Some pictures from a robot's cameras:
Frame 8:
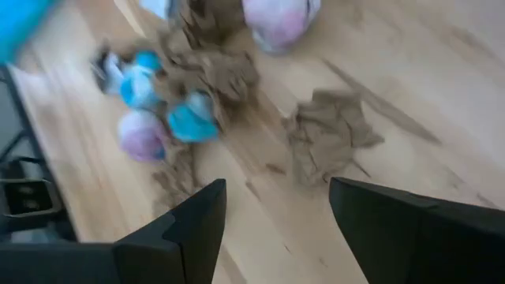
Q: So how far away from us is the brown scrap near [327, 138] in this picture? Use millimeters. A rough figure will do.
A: 181
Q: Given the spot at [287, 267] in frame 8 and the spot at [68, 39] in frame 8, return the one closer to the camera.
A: spot at [287, 267] in frame 8
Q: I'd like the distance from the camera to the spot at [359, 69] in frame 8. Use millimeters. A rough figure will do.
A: 180
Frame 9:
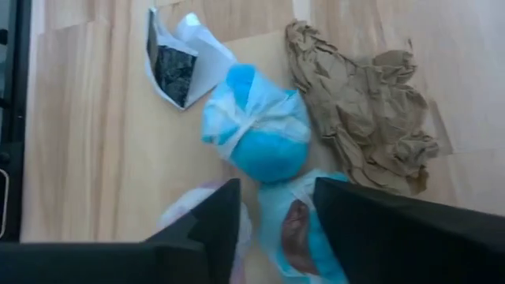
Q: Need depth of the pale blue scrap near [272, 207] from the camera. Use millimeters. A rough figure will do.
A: 115
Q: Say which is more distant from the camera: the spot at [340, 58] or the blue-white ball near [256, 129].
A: spot at [340, 58]
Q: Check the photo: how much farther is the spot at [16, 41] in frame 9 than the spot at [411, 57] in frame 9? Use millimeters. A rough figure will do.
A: 49
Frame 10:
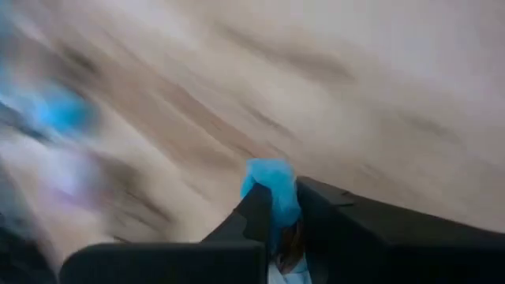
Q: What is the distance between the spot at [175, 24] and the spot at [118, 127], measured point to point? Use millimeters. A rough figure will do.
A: 106
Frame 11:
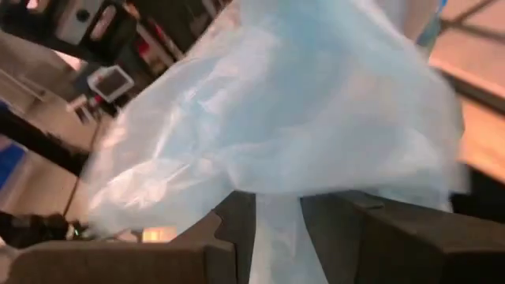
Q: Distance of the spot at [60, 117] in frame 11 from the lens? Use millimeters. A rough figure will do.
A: 4394
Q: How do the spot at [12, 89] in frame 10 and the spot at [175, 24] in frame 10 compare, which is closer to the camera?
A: spot at [175, 24] in frame 10
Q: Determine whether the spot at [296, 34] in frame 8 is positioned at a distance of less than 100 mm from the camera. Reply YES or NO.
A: NO.
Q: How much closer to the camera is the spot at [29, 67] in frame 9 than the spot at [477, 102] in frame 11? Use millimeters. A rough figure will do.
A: 254
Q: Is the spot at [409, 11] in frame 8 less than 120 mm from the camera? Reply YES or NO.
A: NO.
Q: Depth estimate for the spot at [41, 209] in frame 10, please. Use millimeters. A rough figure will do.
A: 303
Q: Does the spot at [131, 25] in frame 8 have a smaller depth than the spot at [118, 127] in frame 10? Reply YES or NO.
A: NO.
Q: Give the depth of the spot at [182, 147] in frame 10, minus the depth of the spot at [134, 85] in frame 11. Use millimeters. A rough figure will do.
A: -2104
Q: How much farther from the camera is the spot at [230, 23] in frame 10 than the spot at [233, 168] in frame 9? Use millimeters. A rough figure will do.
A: 43
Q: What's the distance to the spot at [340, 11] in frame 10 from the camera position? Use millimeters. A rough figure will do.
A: 140
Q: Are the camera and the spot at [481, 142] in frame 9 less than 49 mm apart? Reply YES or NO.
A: NO.
